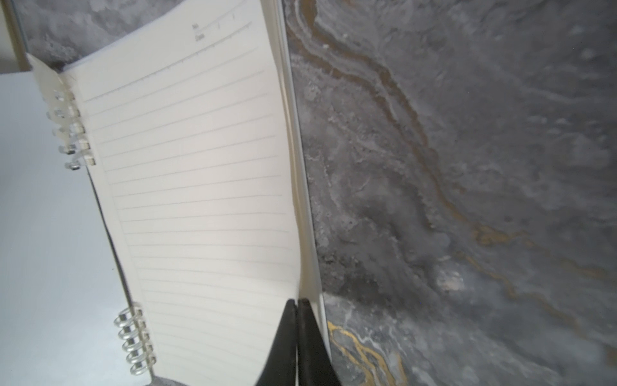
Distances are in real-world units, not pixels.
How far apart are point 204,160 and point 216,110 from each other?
0.025 metres

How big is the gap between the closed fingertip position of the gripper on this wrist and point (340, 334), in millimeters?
28

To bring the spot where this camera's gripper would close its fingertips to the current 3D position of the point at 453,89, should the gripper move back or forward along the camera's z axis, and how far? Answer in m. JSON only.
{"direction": "back", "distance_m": 0.020}

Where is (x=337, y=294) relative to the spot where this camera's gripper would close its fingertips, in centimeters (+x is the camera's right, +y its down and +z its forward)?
(1.7, -0.4, 0.8)

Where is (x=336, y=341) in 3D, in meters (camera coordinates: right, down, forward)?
(0.019, 0.072, 0.109)

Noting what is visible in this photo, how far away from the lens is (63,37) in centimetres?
13.3

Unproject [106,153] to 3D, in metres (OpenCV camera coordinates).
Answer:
(-0.122, -0.021, 0.136)

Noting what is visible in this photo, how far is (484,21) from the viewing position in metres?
0.069

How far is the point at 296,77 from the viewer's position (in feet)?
0.300

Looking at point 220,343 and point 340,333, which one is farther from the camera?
point 220,343

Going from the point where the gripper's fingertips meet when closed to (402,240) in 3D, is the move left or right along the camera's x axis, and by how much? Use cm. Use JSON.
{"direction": "right", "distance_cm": 4.2}

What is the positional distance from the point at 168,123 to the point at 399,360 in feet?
0.520

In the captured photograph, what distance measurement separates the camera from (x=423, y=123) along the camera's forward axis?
8.0 centimetres

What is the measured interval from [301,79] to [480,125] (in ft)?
0.222

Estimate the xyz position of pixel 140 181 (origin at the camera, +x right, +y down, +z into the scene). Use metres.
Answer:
(-0.096, -0.004, 0.131)

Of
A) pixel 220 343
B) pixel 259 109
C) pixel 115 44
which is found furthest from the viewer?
pixel 220 343

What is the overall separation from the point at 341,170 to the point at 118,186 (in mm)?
143

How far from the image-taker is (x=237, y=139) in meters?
0.104

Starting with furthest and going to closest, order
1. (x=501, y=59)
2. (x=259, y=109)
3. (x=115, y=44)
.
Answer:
1. (x=115, y=44)
2. (x=259, y=109)
3. (x=501, y=59)

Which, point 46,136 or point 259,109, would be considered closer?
point 259,109

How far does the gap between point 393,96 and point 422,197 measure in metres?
0.037

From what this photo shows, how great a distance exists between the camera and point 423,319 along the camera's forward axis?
0.301ft

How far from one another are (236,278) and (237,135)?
7.3 cm

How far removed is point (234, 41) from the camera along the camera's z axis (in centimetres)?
9.5

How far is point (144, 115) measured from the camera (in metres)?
0.120

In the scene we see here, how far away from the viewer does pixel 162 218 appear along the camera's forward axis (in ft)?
0.431

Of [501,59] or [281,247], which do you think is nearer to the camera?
[501,59]
